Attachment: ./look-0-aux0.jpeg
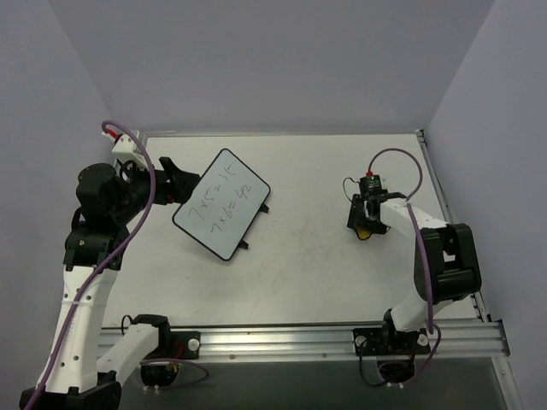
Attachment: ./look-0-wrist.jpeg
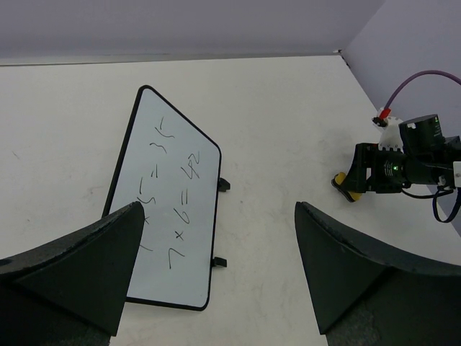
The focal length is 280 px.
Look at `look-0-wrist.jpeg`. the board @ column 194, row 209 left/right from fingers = 5.3 cm left
